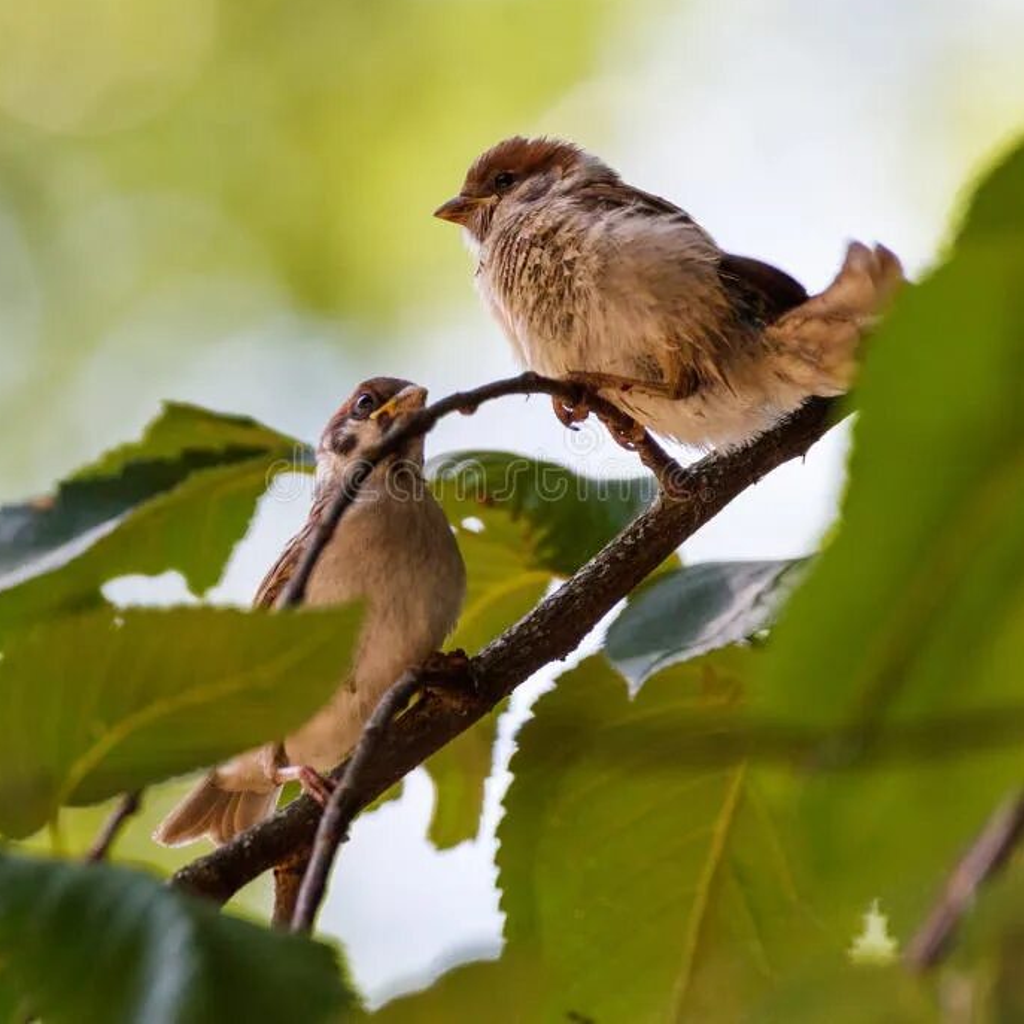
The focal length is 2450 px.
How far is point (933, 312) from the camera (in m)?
0.318
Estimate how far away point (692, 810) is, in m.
0.478
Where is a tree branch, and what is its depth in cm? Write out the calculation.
Location: (522, 643)
Opposite edges: (196, 893), (830, 401)
Size in pixels = √((830 - 196)² + (893 - 401)²) = 803 px
Real size ≈ 16.7 cm
Distance from the camera = focal length × real size / size in pixels = 2450 × 16.7 / 803 = 51.0 cm
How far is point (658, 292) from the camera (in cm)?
65.5
